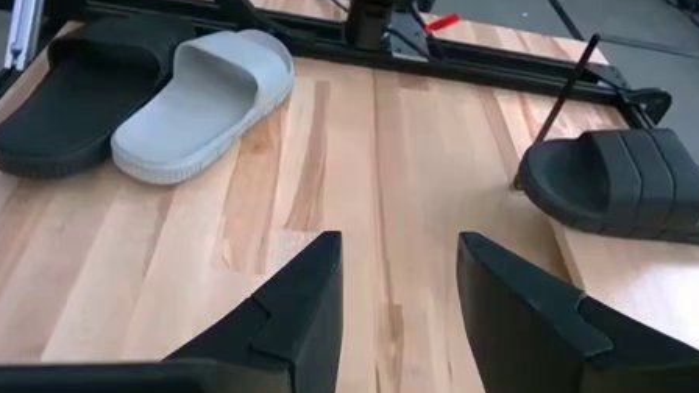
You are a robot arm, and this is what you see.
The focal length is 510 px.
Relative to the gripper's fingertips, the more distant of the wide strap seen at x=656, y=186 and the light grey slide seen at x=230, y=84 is the light grey slide.
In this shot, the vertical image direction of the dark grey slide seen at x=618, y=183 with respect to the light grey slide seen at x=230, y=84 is down.
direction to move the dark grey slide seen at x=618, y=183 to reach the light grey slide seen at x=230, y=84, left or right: left
